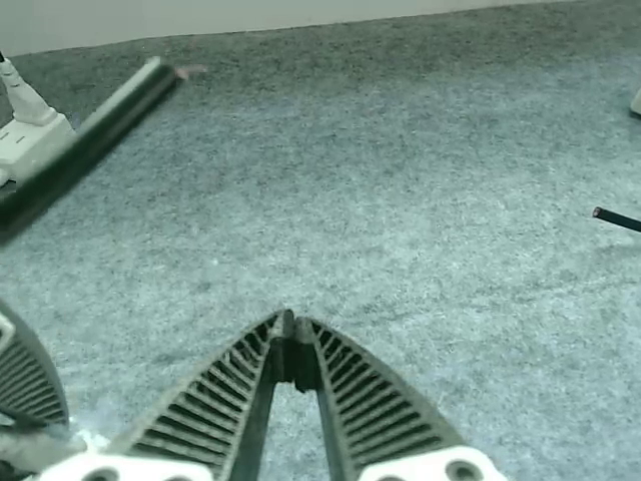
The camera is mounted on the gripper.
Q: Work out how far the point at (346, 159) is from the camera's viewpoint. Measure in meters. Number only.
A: 0.285
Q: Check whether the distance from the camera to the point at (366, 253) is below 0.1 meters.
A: No.
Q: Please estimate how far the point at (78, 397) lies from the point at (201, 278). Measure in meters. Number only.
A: 0.072
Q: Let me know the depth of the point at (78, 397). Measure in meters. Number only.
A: 0.189
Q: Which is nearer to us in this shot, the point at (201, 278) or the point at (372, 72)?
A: point at (201, 278)
